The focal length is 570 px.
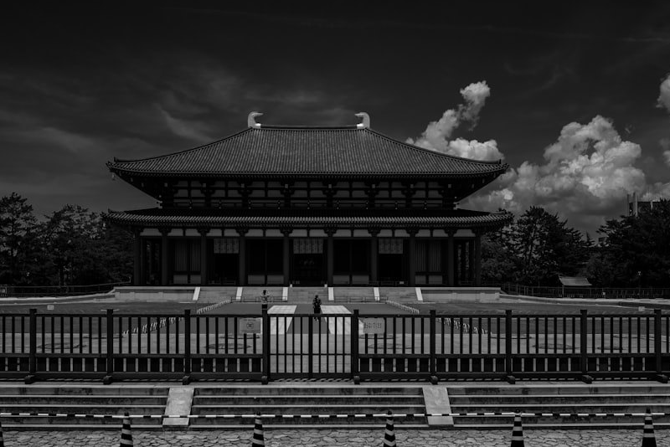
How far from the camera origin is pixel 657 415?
30.8ft

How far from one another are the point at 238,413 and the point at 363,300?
3007cm

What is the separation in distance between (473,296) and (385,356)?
32.2 meters

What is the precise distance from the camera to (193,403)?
31.3 ft

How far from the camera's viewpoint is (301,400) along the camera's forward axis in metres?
9.57

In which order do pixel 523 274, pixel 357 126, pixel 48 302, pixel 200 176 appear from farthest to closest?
pixel 523 274, pixel 357 126, pixel 200 176, pixel 48 302

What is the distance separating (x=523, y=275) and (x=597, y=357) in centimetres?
5805

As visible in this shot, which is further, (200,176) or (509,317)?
(200,176)

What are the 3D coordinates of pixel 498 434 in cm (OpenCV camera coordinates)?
(256, 330, 892)

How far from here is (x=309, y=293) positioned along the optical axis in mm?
39866

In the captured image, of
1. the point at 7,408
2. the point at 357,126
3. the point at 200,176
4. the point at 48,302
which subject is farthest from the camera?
the point at 357,126

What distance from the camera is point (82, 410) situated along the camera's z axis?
9314mm

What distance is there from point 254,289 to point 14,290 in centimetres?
1664

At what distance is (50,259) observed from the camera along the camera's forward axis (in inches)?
2191

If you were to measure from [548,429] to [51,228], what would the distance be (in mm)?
62664

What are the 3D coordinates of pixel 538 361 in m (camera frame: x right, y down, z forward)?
(3.69, 2.51, 10.39)

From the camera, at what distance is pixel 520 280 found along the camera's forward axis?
65.4 meters

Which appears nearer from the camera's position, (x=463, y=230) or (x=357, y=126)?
(x=463, y=230)

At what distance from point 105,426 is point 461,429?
5684 millimetres

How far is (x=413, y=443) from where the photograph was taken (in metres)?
8.37

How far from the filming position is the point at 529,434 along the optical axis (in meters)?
8.87

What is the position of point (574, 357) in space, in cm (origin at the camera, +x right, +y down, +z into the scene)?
(438, 244, 1044)
